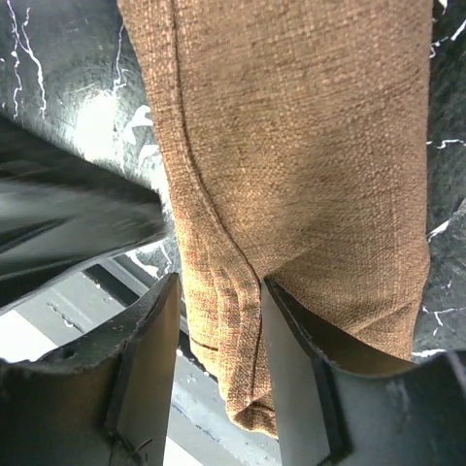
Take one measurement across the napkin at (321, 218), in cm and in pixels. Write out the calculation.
True size ≈ 8.5 cm
Opposite edges: (175, 218), (425, 218)
Size in pixels = 425 - 175 = 250 px
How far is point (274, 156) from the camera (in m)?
0.117
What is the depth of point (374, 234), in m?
0.117
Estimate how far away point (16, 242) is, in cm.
10.3
